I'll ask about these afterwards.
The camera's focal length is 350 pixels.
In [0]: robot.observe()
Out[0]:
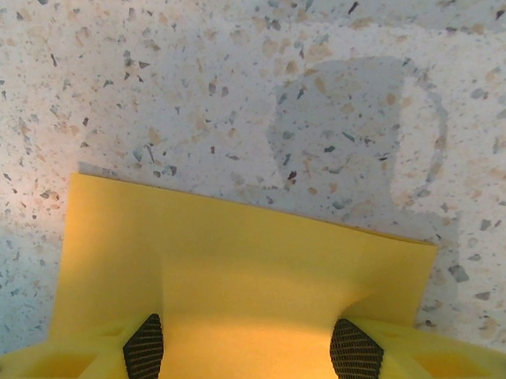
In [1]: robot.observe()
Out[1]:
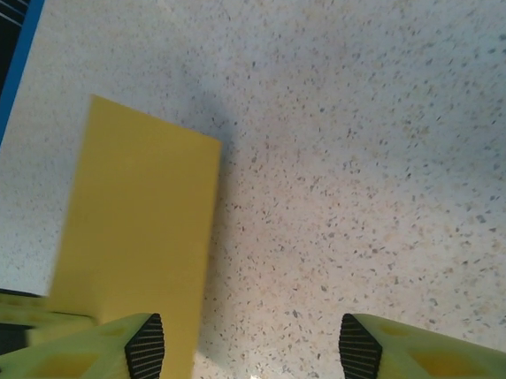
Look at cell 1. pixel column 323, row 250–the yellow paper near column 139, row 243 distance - 11.8cm.
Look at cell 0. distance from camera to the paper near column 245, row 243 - 9.0cm.
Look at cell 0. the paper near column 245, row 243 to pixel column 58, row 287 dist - 6.2cm.
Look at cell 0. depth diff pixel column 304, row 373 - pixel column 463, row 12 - 2.6cm.
